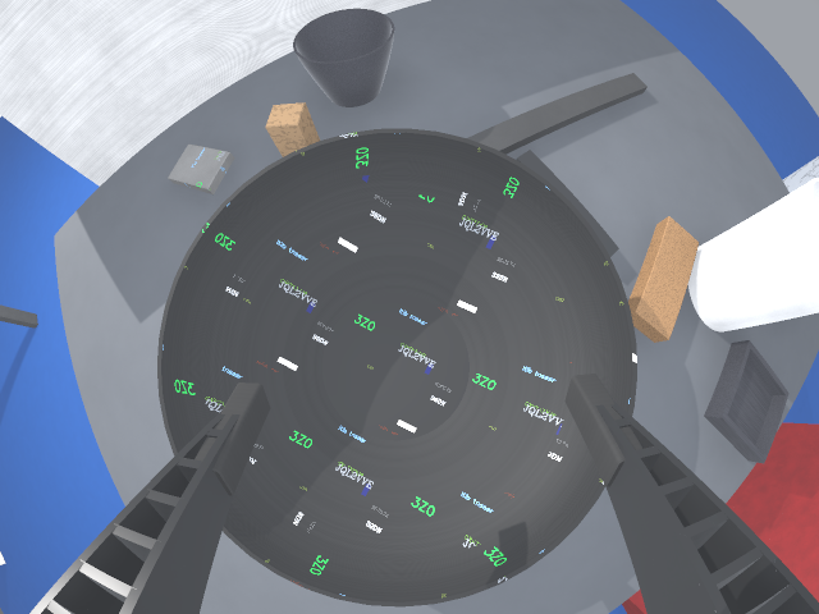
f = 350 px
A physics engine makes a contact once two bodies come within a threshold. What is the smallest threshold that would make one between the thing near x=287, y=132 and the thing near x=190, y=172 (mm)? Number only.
56

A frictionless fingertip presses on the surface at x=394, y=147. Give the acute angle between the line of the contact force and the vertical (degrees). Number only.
80

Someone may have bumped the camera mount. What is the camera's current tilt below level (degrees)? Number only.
79

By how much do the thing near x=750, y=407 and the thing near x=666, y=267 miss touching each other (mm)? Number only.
87

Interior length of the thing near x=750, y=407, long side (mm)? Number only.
85

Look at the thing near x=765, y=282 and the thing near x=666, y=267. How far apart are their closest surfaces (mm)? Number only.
7

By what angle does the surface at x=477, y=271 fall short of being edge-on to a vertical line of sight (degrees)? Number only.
62

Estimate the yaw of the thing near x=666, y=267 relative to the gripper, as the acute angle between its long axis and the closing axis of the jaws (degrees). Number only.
55

